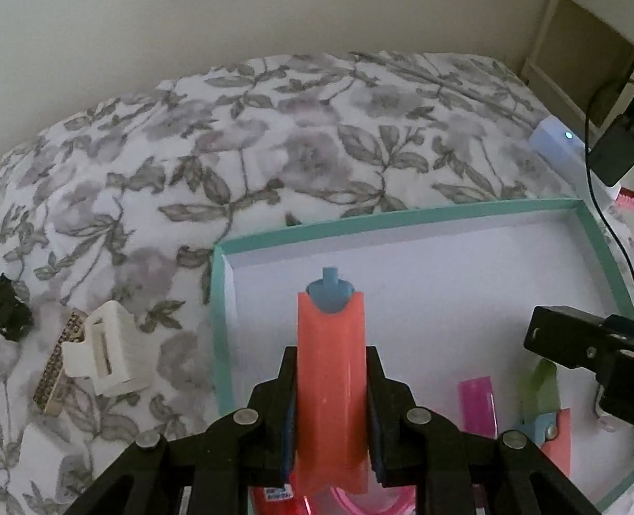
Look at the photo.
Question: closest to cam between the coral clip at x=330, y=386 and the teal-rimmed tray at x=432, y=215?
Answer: The coral clip

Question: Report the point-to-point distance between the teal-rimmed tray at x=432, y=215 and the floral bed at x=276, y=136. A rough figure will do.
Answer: 15 cm

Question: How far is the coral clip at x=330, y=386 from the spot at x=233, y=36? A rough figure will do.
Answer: 43 cm

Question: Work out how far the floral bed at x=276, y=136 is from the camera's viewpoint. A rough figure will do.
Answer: 26 cm

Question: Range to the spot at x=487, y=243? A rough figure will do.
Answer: 21 cm

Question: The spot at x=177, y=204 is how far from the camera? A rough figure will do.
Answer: 23 cm

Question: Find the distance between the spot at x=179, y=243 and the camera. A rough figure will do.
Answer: 21 cm

